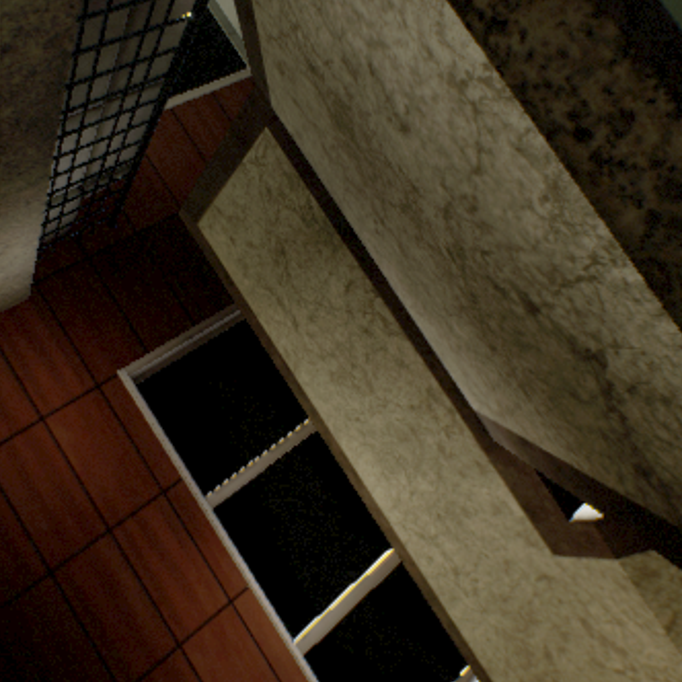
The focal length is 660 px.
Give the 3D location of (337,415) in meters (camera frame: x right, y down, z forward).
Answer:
(-0.07, 0.61, 5.60)

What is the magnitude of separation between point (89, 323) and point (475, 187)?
434 centimetres

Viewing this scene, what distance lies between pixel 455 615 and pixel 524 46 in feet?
18.8

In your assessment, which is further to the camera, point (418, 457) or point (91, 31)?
point (418, 457)

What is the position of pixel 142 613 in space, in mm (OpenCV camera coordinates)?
(-1520, 2034, 4949)

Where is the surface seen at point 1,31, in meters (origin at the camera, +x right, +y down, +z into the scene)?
(-1.14, -1.04, 2.00)

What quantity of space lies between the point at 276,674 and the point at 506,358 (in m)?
3.95

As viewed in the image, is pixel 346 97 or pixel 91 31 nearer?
pixel 346 97

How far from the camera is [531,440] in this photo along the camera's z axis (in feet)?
10.2

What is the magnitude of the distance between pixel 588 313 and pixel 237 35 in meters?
6.29

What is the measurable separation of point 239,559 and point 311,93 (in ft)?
12.6

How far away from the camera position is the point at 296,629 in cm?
568

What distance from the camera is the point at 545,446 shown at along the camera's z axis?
2903 millimetres

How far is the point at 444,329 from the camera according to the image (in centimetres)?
336

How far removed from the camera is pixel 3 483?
4669mm

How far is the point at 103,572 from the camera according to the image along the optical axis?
192 inches

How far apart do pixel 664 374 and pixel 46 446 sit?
15.1 ft

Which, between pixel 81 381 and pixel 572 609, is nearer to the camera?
pixel 572 609

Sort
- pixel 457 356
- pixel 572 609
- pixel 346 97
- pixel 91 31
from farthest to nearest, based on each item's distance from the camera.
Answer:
pixel 572 609, pixel 457 356, pixel 91 31, pixel 346 97

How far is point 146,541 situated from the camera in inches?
200

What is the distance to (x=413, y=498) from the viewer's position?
17.7ft

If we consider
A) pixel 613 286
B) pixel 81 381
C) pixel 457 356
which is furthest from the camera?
pixel 81 381

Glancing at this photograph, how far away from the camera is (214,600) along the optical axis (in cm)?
523
